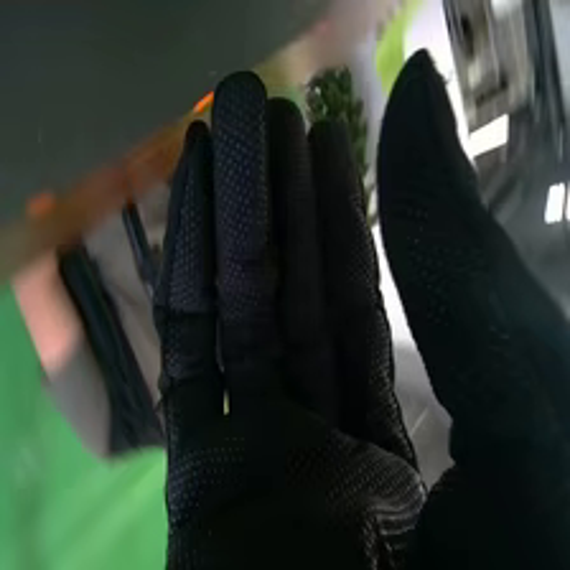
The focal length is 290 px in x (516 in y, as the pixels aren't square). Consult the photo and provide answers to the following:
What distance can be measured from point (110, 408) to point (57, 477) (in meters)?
0.61

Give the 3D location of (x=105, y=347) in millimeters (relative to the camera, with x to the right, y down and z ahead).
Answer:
(-433, 86, 678)

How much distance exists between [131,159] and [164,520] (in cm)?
120.9

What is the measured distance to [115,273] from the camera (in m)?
0.67

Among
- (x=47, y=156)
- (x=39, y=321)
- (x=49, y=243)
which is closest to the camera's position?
(x=47, y=156)

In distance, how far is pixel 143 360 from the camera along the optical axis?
710 millimetres

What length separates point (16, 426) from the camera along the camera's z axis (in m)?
1.02

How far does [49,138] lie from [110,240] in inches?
20.13

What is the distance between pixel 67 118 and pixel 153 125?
76 millimetres

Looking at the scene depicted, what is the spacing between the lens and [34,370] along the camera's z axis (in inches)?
41.46

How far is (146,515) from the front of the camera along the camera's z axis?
119.8cm

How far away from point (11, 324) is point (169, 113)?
3.884 feet

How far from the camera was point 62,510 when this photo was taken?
3.512 ft

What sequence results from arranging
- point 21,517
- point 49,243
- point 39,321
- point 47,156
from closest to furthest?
point 47,156
point 49,243
point 39,321
point 21,517

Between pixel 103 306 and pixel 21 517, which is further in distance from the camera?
pixel 21 517

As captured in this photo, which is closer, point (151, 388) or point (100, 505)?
point (151, 388)

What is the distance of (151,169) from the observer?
338mm

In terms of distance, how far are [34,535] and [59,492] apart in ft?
0.33

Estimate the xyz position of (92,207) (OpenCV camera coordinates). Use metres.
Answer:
(-0.218, -0.048, 0.319)

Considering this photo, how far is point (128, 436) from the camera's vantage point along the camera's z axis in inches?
28.62

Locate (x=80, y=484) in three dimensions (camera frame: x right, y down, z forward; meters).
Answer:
(-0.800, 0.437, 1.097)

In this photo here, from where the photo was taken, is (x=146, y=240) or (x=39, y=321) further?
(x=39, y=321)

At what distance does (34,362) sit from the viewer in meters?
1.05
